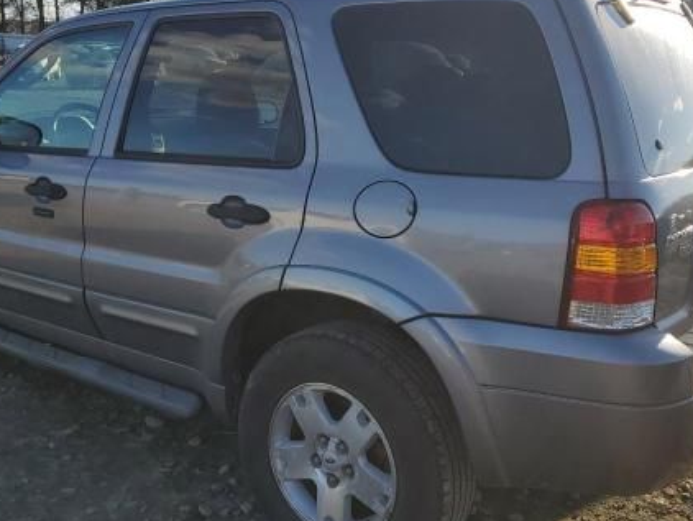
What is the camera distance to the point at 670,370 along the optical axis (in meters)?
2.09

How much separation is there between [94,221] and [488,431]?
1.73m

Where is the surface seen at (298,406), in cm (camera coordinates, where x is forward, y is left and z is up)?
(259, 16, -48)

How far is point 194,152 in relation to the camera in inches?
112

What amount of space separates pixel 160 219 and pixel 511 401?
1.41 m

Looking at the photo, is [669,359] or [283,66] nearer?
[669,359]

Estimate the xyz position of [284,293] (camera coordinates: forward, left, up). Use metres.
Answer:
(2.61, 0.21, -0.11)

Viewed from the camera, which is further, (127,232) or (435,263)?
(127,232)

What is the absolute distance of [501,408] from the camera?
221cm

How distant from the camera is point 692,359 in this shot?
215 centimetres

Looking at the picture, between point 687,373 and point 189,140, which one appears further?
point 189,140

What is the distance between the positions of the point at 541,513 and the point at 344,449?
0.99 meters

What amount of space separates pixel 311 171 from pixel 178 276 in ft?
2.26

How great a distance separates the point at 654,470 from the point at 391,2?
157 centimetres

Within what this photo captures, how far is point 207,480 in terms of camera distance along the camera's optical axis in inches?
126

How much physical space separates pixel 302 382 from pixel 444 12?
1.24 meters

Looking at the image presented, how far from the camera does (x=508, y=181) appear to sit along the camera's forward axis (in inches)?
85.3

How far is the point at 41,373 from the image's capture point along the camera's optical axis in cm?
415

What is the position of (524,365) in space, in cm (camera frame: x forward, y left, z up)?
(214, -48, -28)

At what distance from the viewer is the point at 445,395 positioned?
2.34 m

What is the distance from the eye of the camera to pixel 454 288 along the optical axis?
2217 mm
